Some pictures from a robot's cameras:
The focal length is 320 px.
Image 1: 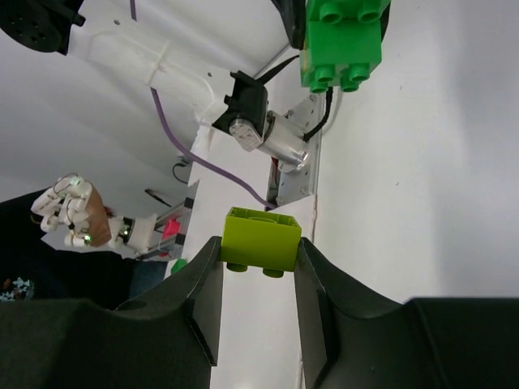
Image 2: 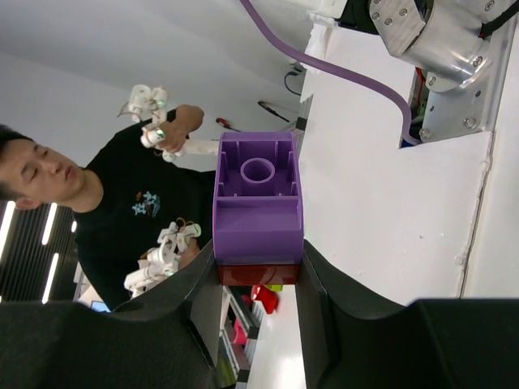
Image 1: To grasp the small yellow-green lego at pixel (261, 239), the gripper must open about 0.031 m.
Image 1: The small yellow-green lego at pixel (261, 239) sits 0.131 m from the camera.
